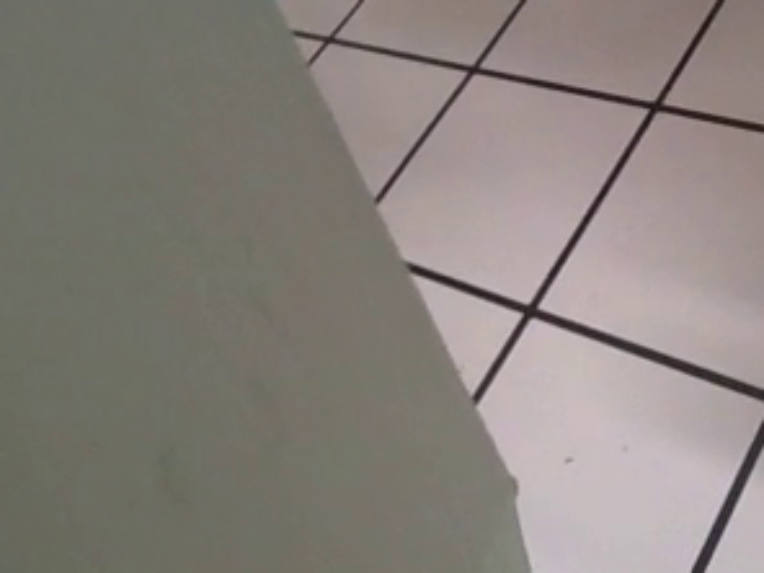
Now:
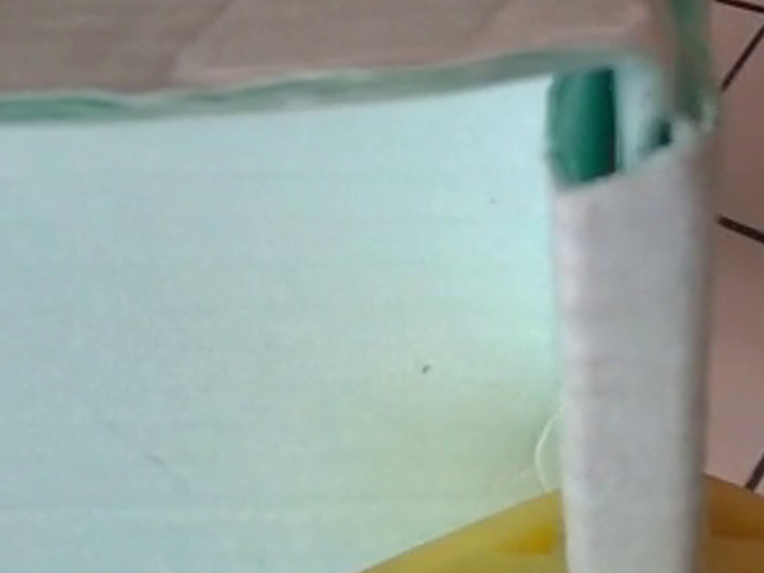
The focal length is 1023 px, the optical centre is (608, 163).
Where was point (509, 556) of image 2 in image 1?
moved
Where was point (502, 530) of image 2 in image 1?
moved
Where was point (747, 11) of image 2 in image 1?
out of view
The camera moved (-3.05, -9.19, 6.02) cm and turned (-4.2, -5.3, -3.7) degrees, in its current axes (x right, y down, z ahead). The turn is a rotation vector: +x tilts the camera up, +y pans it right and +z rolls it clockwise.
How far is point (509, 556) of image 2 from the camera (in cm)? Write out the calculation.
Same point in image 1: it moved, so can't triangulate
Depth by eye ≈ 7.5 cm
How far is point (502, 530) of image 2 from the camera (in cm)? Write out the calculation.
Same point in image 1: it moved, so can't triangulate
Depth by eye ≈ 8.0 cm
